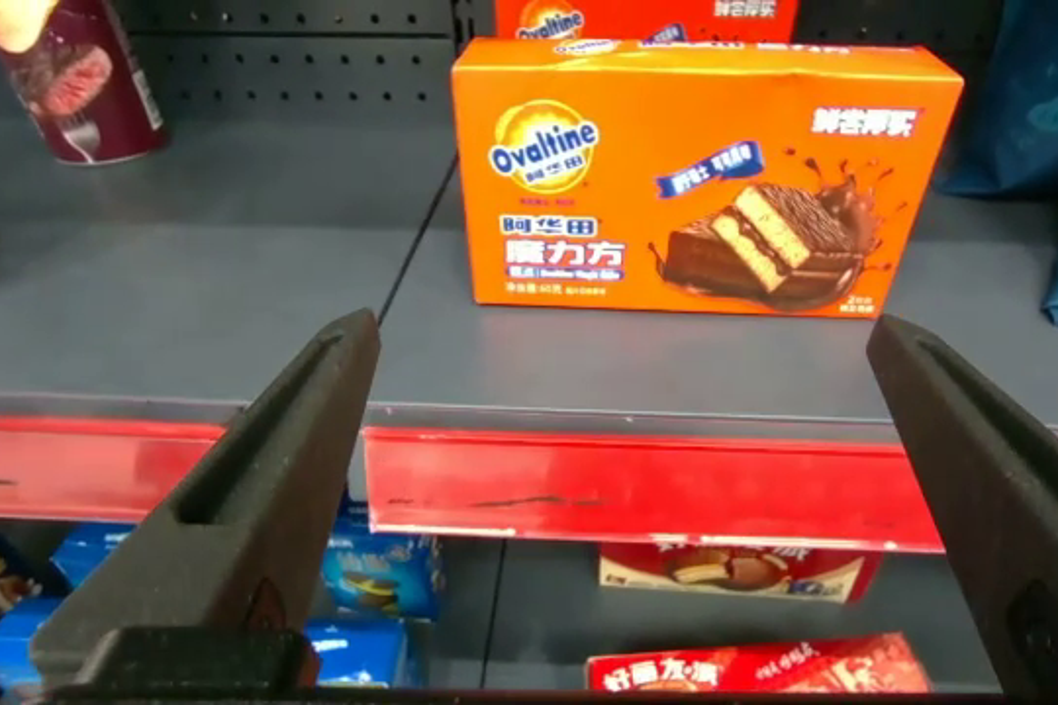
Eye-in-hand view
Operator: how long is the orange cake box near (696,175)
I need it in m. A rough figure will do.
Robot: Best guess, 0.18 m.
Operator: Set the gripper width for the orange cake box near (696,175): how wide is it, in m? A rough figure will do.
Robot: About 0.11 m, judging by the image.
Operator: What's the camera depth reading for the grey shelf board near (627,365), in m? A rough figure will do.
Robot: It's 0.26 m away.
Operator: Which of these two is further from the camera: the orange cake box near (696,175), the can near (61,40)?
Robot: The can is the more distant one.
